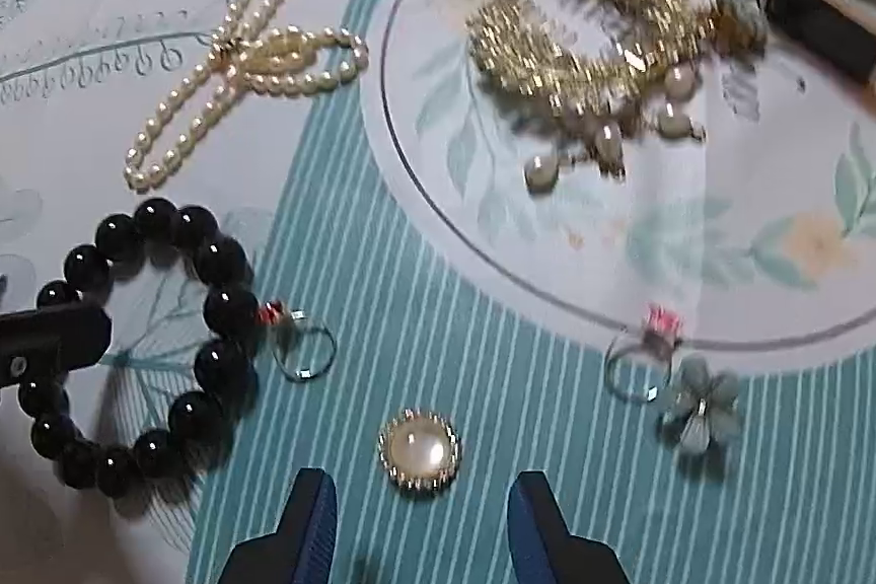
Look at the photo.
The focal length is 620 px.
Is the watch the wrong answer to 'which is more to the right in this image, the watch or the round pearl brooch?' no
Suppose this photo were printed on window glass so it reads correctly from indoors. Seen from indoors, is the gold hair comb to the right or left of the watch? left
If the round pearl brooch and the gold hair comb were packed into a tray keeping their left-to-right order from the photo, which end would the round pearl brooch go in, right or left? left
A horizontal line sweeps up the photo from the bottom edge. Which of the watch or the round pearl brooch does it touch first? the round pearl brooch
